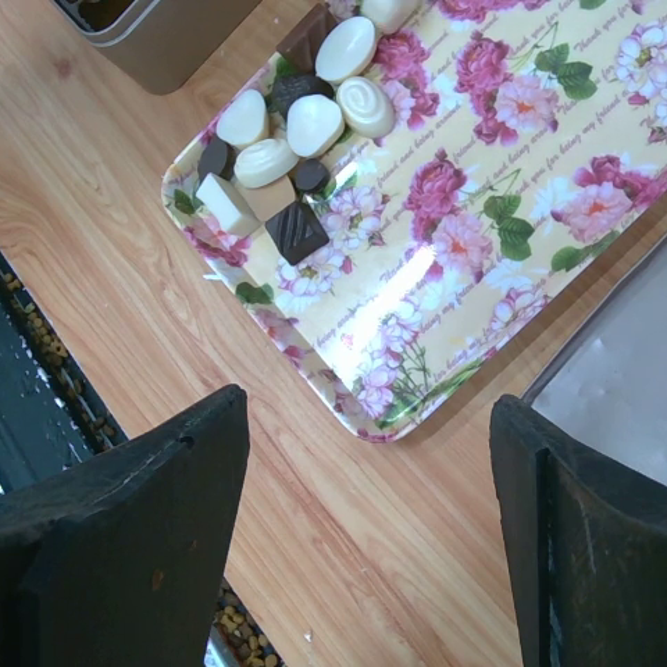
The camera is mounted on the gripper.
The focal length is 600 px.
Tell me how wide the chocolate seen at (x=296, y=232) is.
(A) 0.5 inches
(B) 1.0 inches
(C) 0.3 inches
(B) 1.0 inches
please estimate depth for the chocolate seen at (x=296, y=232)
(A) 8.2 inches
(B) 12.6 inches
(B) 12.6 inches
